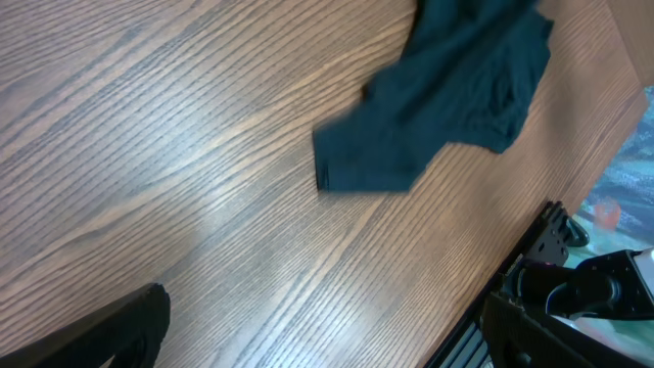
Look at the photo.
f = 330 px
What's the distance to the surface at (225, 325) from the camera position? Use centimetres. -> 31.8 centimetres from the camera.
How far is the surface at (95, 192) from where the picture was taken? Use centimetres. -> The surface at (95, 192) sits about 28.0 centimetres away.
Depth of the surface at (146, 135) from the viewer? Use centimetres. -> Roughly 29.8 centimetres from the viewpoint.
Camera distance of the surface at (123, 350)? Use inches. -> About 3.0 inches.
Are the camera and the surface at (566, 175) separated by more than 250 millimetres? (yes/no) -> yes
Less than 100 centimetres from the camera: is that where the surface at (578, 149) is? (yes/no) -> yes
